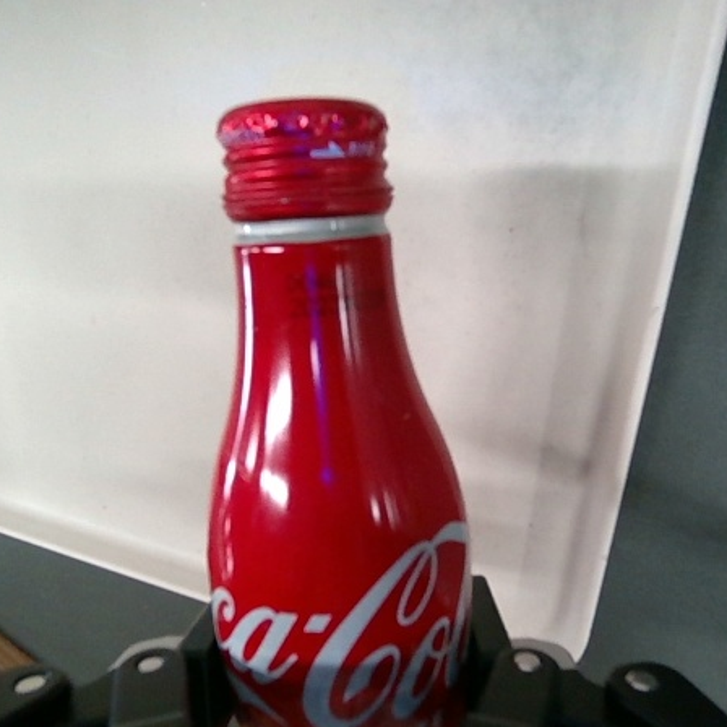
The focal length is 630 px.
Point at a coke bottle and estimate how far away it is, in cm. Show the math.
Location: (333, 487)
Edges: (224, 438), (442, 438)
Apparent size = 442 - 224 = 218 px
Real size ~ 3.6 cm
Depth = focal length * real size / apparent size = 630 * 3.6 / 218 = 10.4 cm
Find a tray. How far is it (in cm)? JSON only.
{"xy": [57, 292], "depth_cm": 22.7}
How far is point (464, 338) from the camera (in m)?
0.18
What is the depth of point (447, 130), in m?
0.17
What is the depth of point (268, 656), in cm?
10.3
